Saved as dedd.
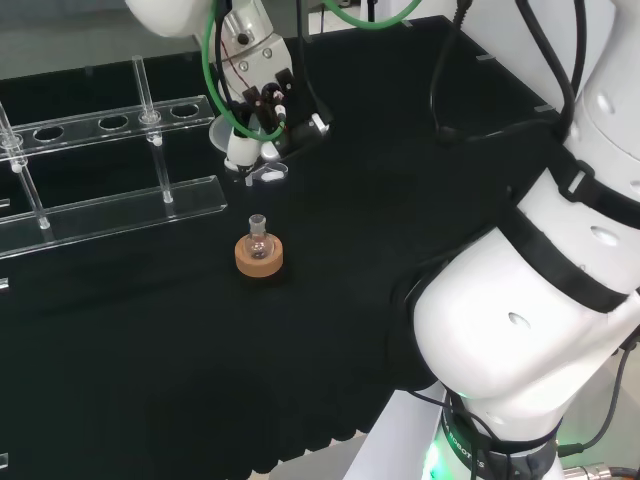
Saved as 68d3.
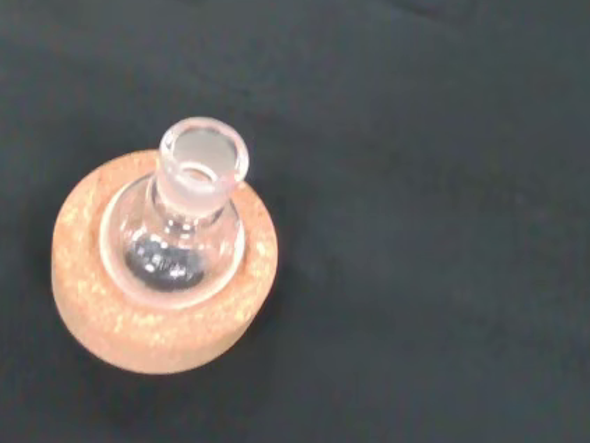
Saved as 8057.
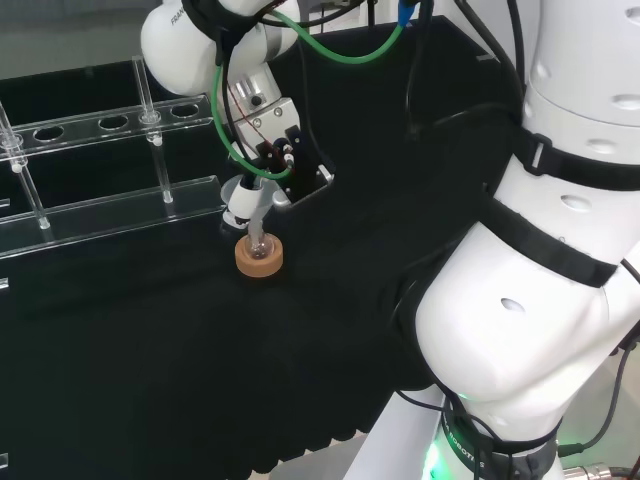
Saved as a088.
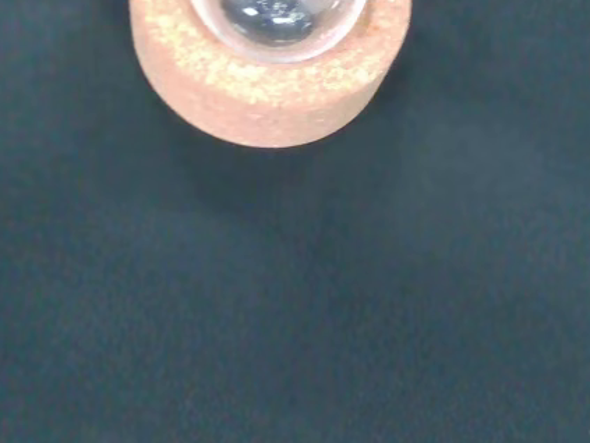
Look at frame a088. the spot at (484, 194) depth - 25.8cm
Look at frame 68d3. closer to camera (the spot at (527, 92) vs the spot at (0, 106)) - the spot at (0, 106)
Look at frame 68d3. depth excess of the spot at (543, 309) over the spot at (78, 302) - 8.1cm
